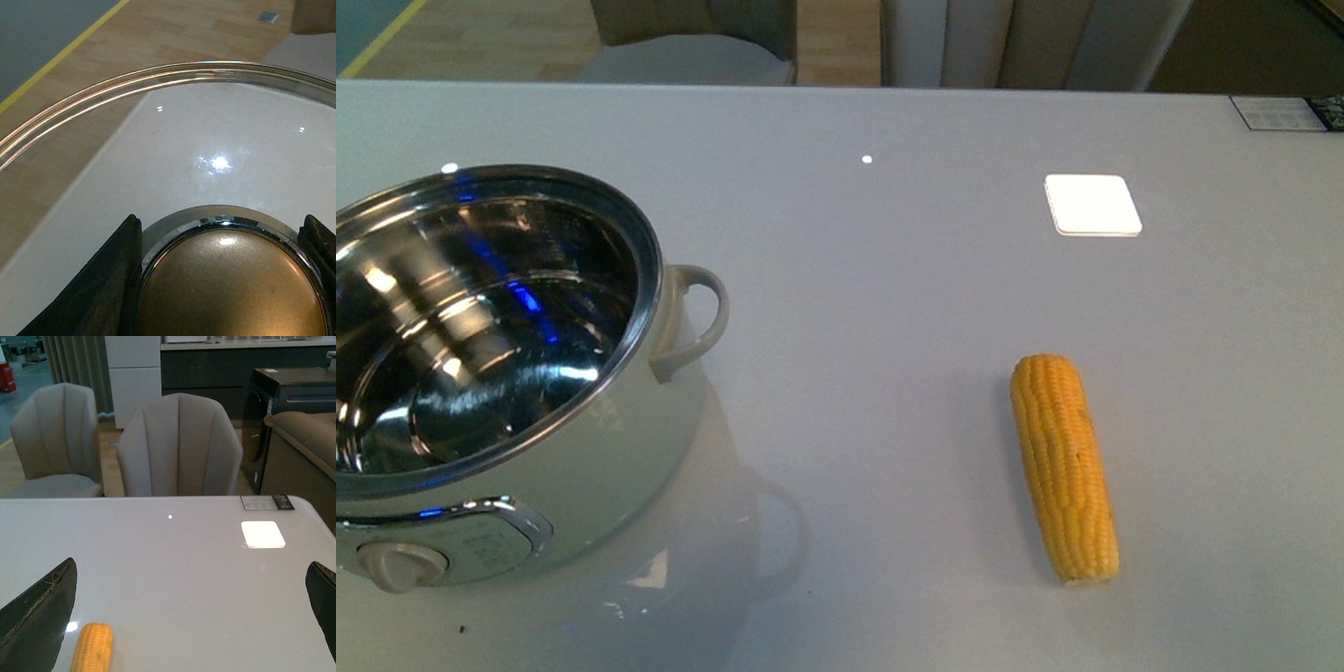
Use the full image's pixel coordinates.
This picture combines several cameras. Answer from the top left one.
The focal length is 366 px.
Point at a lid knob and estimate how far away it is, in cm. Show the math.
Pixel: (232, 332)
Endpoints: (141, 296), (319, 296)
Size in the image = 319 - 141 = 178 px
Real size ~ 3.7 cm
Depth = focal length * real size / size in the image = 366 * 3.7 / 178 = 7.6 cm
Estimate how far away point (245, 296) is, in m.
0.08
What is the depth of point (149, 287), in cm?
7.6
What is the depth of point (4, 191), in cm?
15.8
